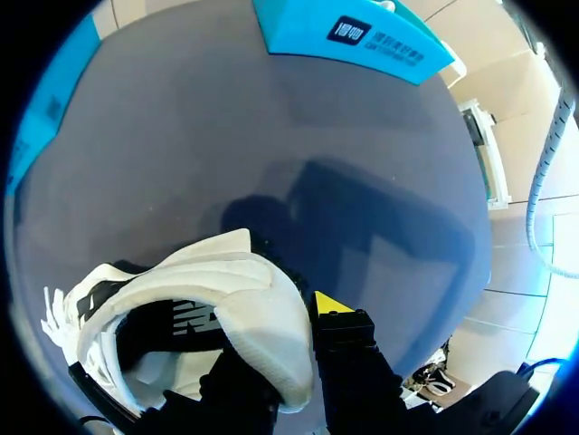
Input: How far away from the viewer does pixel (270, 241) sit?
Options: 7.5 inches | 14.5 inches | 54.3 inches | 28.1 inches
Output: 7.5 inches
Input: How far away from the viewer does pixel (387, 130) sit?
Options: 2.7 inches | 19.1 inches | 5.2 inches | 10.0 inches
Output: 10.0 inches
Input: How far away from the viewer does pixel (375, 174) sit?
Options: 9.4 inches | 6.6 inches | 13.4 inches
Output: 9.4 inches
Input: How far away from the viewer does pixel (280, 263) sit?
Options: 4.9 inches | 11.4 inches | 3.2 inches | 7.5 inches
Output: 7.5 inches
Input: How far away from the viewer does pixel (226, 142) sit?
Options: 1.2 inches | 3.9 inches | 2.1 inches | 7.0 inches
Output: 7.0 inches
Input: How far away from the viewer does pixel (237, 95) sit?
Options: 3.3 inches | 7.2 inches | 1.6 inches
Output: 7.2 inches
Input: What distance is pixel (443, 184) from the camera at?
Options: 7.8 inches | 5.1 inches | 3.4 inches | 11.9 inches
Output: 11.9 inches
